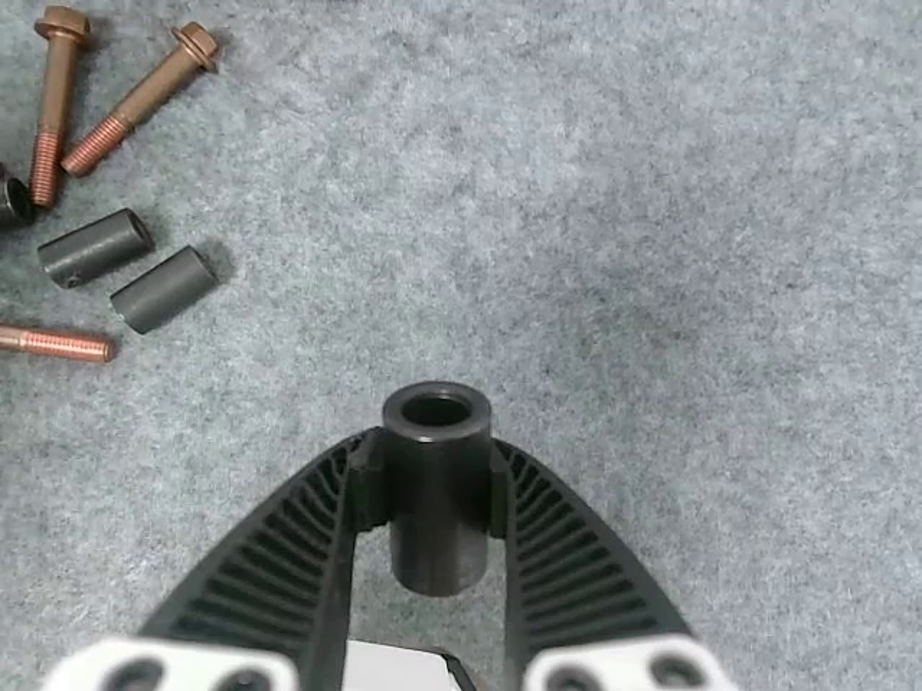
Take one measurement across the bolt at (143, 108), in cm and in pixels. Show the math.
Real size ≈ 6.7 cm
Edge pixels: (96, 165), (207, 33)
Size in the image = √((207 - 96)² + (165 - 33)²) = 172 px
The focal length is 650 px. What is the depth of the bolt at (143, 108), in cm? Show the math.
Depth = focal length · real size / size in the image = 650 · 6.7 / 172 = 25.3 cm
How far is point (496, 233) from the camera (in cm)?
27.0
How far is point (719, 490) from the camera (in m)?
0.268
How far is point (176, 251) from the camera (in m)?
0.254
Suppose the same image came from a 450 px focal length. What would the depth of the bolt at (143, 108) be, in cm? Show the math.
Depth = focal length · real size / size in the image = 450 · 6.7 / 172 = 17.5 cm
